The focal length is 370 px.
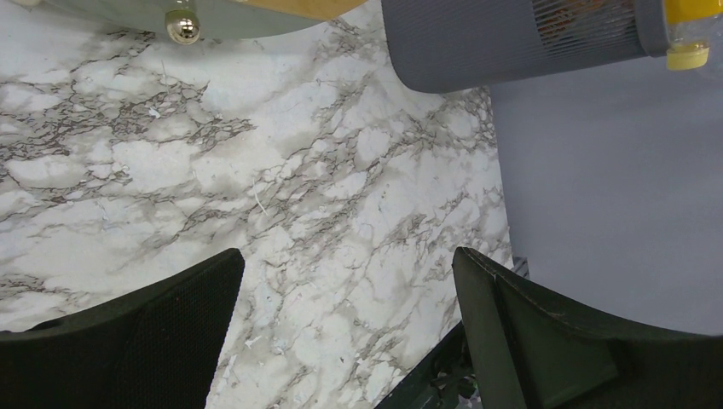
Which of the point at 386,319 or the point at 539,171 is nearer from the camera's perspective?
the point at 386,319

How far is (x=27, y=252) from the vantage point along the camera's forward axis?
24.1 centimetres

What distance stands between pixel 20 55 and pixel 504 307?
32.5cm

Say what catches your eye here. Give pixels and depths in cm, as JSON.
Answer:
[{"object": "bin wall", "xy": [511, 43], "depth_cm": 41.0}, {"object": "shiny knob", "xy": [183, 25], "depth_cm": 25.4}]

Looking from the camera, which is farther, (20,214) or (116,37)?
(116,37)

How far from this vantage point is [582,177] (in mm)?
726

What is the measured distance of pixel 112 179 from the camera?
276 mm

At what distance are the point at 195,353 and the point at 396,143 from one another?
45.2 cm

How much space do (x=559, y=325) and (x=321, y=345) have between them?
1.258ft

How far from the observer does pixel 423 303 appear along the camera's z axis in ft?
1.866

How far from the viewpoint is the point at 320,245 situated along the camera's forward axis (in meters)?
0.423

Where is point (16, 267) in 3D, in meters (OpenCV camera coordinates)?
(-0.226, 0.038, 0.238)

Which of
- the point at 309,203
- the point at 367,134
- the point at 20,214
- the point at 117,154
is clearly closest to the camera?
the point at 20,214

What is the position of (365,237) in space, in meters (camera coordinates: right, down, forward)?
(0.000, 0.036, 0.477)

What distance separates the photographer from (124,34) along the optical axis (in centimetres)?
28.3

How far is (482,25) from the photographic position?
0.417 meters

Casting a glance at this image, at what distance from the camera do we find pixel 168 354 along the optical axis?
0.303 feet

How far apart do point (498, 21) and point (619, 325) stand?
0.413 m
